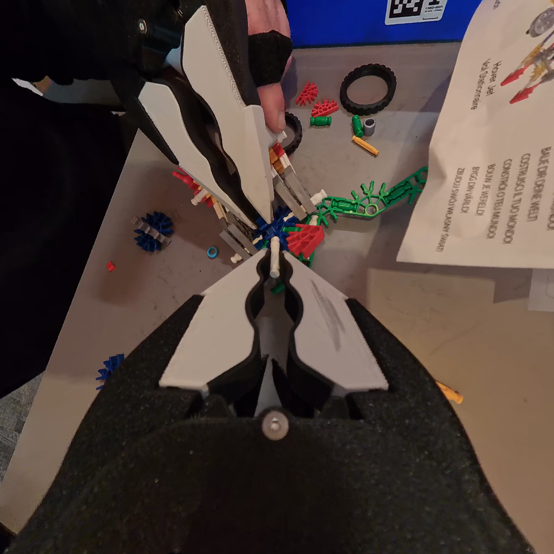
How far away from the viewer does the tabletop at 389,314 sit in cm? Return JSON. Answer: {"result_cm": 16}
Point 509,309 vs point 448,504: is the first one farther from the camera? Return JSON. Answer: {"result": true}
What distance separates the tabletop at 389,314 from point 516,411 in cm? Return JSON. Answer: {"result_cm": 8}
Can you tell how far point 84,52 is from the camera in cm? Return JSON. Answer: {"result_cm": 23}
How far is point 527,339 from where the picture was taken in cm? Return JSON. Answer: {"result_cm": 14}
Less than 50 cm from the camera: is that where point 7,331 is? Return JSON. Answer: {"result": true}
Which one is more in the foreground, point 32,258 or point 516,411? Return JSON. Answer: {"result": "point 516,411"}
